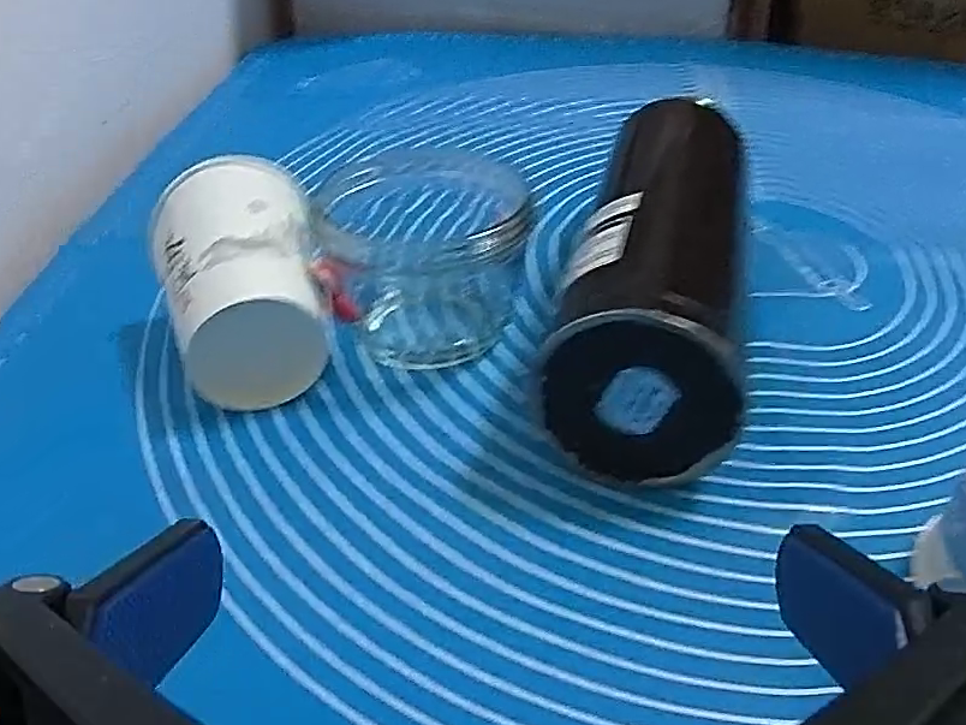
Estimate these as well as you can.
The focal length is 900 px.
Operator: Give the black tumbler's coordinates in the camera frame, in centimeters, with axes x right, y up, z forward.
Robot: 4.1, -2.0, 26.7
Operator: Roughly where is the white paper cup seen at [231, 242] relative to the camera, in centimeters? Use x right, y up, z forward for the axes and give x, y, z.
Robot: -10.0, 2.7, 31.3
